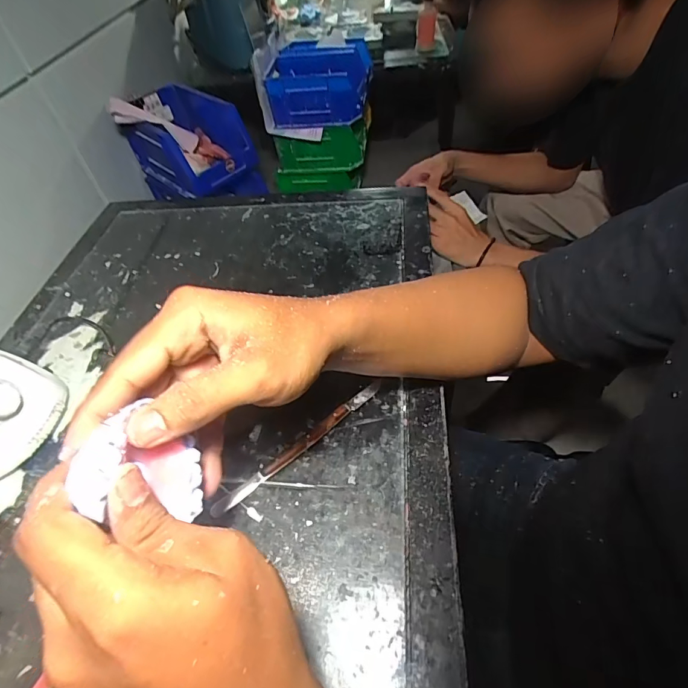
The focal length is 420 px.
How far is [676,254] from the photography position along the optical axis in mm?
272

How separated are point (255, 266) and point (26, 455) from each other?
29.6 cm

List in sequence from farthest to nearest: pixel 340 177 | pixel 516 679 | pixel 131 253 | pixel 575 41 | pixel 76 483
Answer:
pixel 340 177, pixel 575 41, pixel 131 253, pixel 516 679, pixel 76 483

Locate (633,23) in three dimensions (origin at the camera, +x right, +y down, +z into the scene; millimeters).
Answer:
(369, -409, 533)

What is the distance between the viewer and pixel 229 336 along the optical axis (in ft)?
0.706

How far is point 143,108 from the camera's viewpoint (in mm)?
720

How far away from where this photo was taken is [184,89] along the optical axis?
736 mm

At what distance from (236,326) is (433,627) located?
0.742 ft

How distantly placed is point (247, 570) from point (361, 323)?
0.150 m

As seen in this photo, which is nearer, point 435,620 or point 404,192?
point 435,620

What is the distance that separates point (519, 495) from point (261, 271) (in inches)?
15.36

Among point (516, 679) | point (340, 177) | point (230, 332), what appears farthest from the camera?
point (340, 177)

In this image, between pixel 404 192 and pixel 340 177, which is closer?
pixel 404 192

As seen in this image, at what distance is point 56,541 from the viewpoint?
15.0 centimetres

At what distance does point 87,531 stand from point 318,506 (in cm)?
18.9

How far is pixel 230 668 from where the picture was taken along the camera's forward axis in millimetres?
151

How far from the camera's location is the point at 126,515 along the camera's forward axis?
0.176 meters

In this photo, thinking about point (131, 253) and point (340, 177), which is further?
point (340, 177)

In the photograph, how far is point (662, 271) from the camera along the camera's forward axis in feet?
0.914

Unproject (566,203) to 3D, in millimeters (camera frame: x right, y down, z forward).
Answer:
(488, -309, 914)

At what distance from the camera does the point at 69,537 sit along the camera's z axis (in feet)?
0.498

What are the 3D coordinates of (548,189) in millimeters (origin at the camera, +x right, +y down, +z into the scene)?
(444, -335, 904)

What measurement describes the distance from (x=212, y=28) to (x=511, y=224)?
2.481ft
